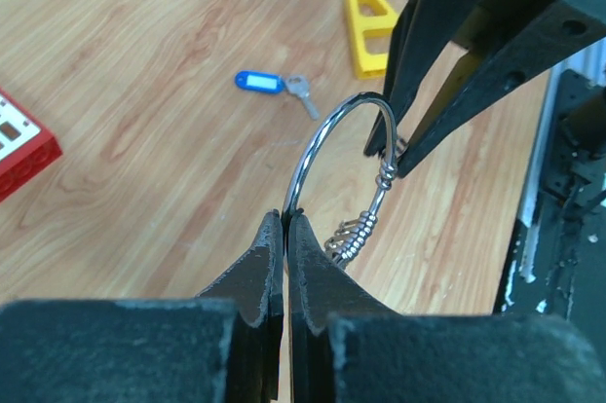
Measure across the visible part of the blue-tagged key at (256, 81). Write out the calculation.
True span ≈ 5.0 cm
Opposite edges: (235, 78), (285, 86)
Span in pixels = √((285 - 235)² + (86 - 78)²) = 51 px
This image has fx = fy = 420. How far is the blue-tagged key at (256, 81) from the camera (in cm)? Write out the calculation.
Distance from the camera = focal length × true span / span in pixels = 420 × 5.0 / 51 = 41.2 cm
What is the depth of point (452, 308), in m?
0.370
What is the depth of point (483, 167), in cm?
44.6
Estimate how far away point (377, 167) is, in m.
0.413
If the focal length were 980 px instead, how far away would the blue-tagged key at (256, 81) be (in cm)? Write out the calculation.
Distance from the camera = focal length × true span / span in pixels = 980 × 5.0 / 51 = 96.1 cm
